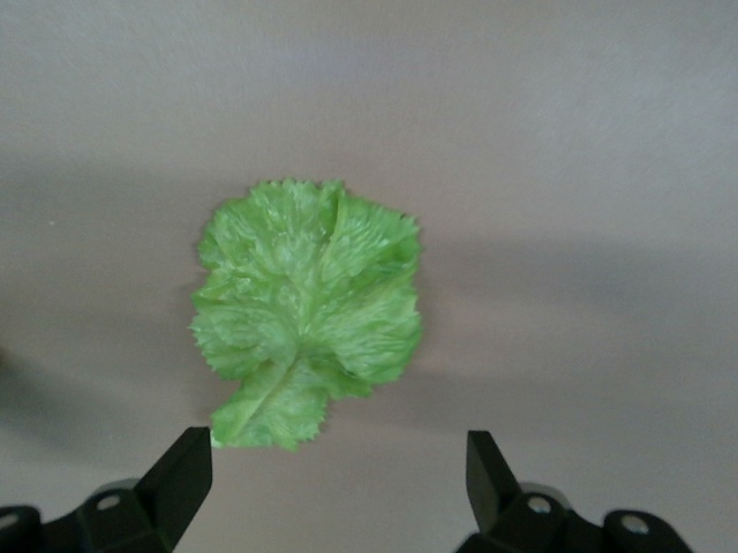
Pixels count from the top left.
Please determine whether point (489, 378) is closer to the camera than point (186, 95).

no

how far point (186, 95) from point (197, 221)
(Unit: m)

about 0.060m

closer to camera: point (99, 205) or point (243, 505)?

point (99, 205)

